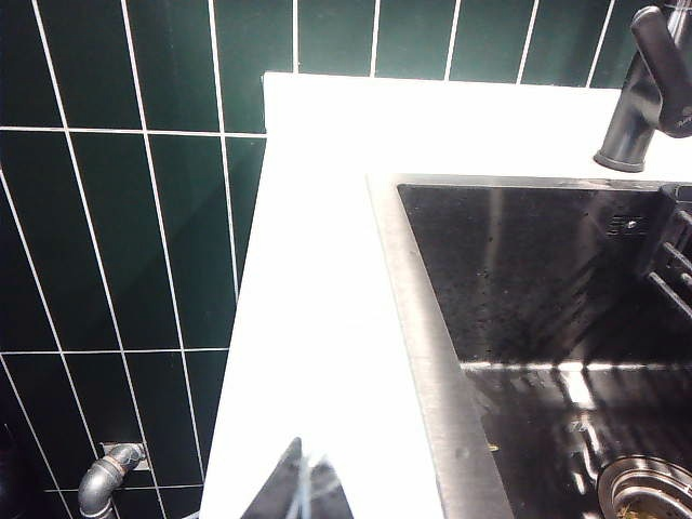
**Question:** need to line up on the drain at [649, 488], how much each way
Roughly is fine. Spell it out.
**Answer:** twenty-six centimetres right; thirty centimetres down

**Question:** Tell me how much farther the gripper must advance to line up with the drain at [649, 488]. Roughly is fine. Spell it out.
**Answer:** twenty-one centimetres

